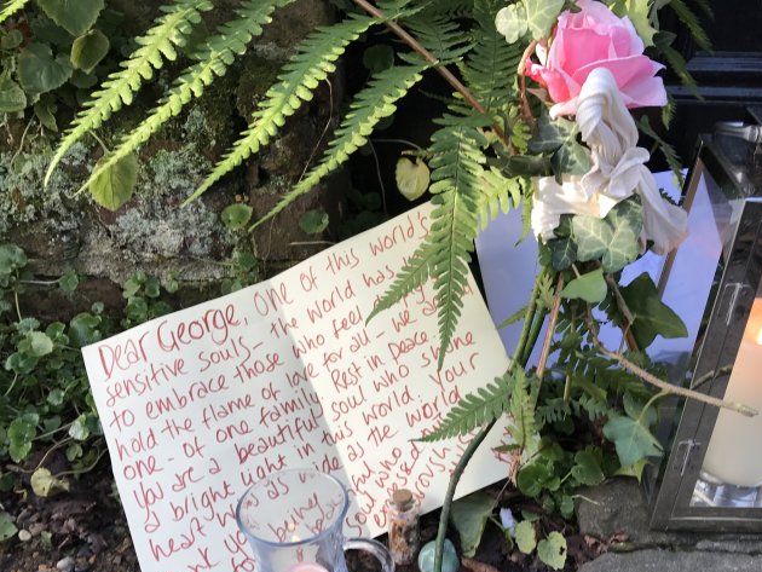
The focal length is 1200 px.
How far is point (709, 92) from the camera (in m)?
0.96
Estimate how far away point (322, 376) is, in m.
0.88
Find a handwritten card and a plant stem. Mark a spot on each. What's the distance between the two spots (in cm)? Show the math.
Handwritten card: at (287, 408), depth ≈ 86.9 cm
Plant stem: at (438, 546), depth ≈ 80.3 cm
Difference in the image plane ≈ 14.2 cm
Depth difference = 86.9 - 80.3 = 6.6 cm
Straight-line distance = √(difference in the image plane² + depth difference²) = √(14.2² + 6.6²) = 15.7 cm
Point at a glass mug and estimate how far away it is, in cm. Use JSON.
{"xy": [305, 550], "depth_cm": 79.5}
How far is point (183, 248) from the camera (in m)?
0.90
